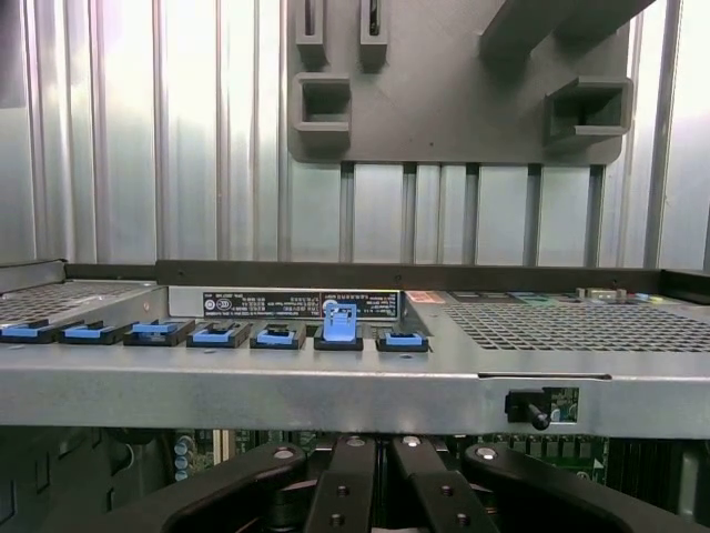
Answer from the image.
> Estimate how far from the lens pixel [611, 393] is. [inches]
4.6 inches
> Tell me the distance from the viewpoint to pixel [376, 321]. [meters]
0.267 meters
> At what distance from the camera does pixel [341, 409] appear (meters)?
0.117 meters
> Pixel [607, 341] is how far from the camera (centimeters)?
15.5 centimeters
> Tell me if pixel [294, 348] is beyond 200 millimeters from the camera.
no
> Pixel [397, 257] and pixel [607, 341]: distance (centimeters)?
14.6 centimeters
